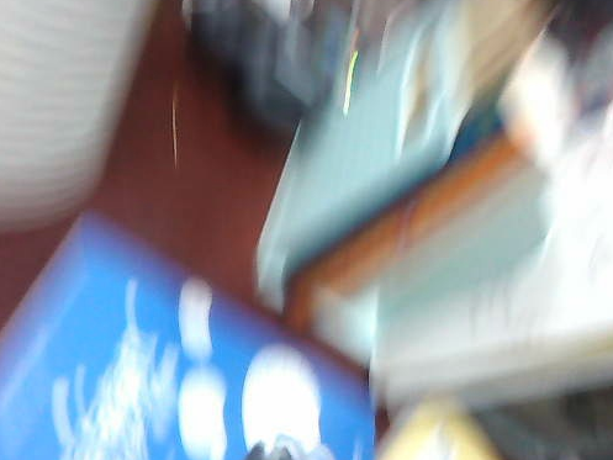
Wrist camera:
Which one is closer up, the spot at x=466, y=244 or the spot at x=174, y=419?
spot at x=174, y=419
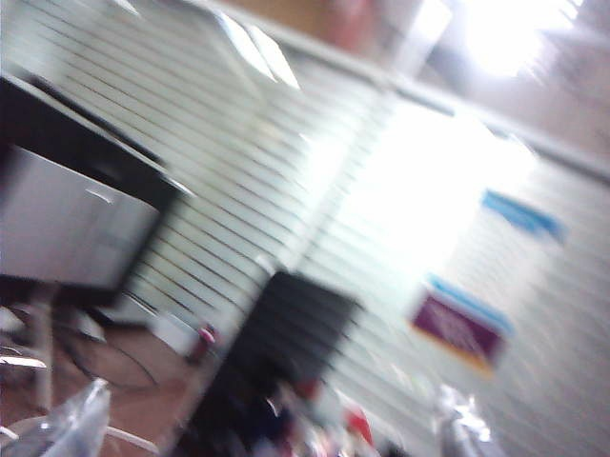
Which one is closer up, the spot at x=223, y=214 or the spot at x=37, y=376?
spot at x=37, y=376
